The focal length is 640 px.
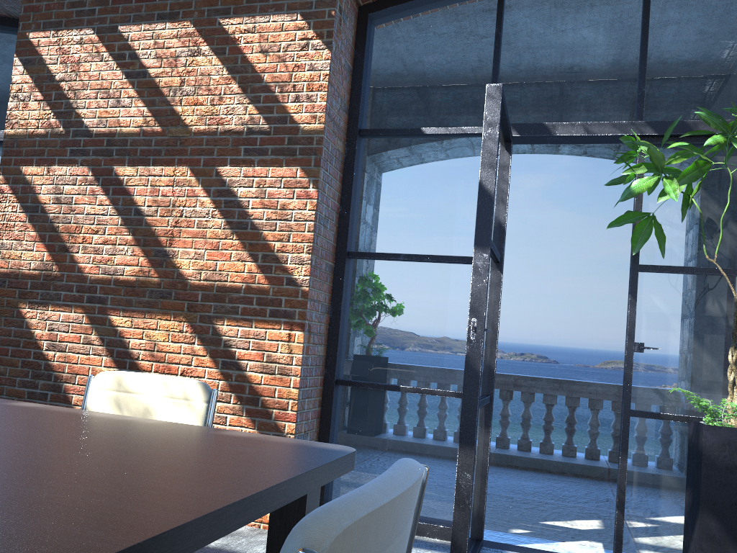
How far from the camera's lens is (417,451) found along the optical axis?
3.95 meters

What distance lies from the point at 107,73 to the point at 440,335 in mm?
2841

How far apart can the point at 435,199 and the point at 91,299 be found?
2.33 metres

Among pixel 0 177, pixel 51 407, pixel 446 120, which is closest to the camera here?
pixel 51 407

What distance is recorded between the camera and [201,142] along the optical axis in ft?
13.3

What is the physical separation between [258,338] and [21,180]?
7.04 feet

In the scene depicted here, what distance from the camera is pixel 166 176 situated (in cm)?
410

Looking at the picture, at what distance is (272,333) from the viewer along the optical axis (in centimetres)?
379

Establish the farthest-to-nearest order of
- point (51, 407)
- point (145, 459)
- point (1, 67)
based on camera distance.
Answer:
point (1, 67) > point (51, 407) > point (145, 459)

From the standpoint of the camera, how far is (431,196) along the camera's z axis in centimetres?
409

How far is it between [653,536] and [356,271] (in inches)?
91.6

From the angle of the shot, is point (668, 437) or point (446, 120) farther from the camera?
point (446, 120)

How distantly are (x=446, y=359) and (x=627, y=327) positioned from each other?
42.0 inches

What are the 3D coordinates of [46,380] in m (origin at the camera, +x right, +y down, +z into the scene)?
(-2.13, 0.52, 4.21)

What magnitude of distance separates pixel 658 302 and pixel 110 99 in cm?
371

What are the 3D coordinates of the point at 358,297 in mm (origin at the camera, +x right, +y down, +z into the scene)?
(-68, -32, 4163)

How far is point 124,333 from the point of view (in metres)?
4.08

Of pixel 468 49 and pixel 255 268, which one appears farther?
pixel 468 49

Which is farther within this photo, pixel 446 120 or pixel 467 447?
pixel 446 120

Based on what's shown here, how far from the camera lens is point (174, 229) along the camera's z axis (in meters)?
4.05

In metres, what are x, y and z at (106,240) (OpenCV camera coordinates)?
(-1.72, -0.41, 4.19)

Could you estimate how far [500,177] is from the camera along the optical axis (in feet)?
12.2

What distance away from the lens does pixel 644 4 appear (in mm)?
3790
